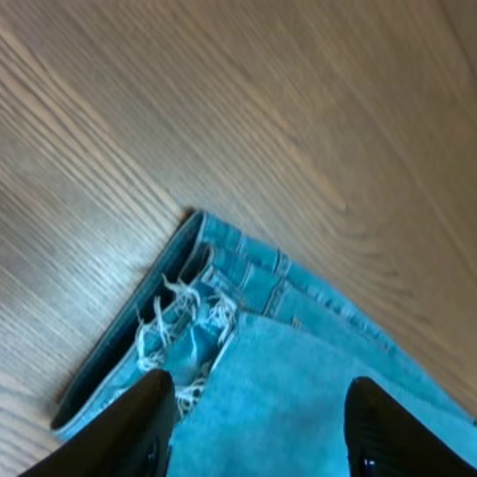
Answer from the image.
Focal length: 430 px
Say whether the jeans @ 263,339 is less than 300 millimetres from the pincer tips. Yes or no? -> yes
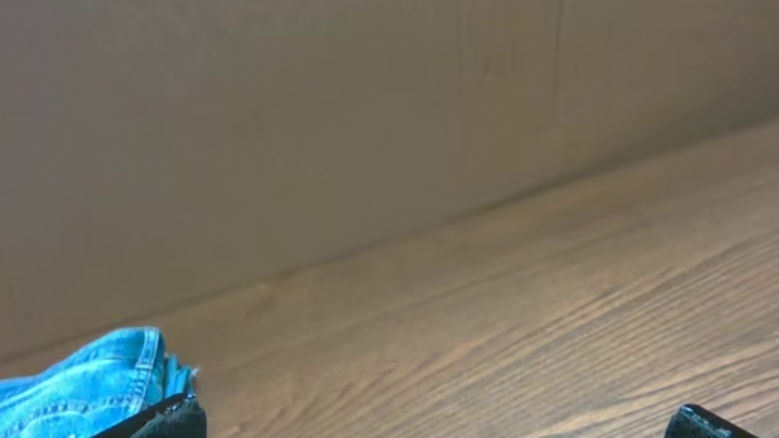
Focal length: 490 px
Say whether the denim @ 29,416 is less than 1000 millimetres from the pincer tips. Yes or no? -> yes
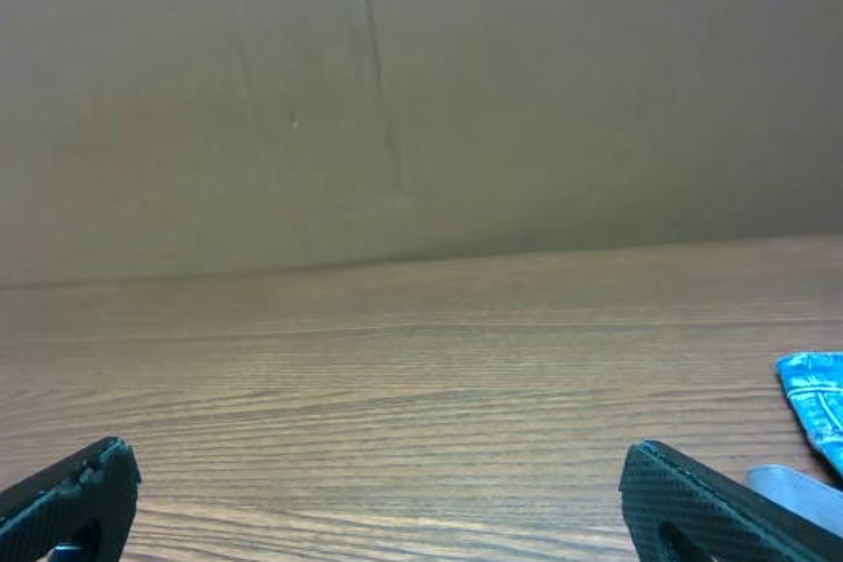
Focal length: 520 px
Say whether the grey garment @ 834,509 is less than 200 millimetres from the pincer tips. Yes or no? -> no
